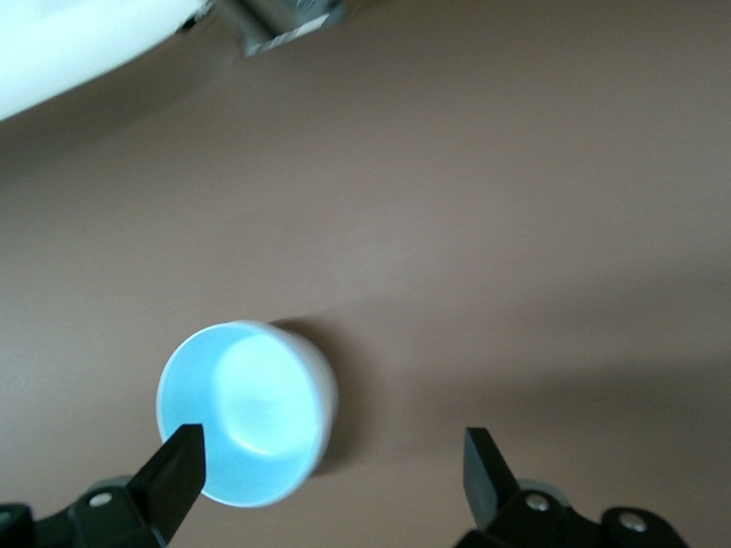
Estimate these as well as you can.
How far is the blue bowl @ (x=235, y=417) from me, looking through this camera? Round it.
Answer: Roughly 13 inches from the viewpoint.
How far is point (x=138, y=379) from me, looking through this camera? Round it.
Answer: Roughly 15 inches from the viewpoint.
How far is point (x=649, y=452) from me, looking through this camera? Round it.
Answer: Roughly 11 inches from the viewpoint.
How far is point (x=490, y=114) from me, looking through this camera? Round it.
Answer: Roughly 12 inches from the viewpoint.
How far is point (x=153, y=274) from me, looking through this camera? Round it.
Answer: Roughly 15 inches from the viewpoint.
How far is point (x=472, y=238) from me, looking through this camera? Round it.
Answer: Roughly 12 inches from the viewpoint.
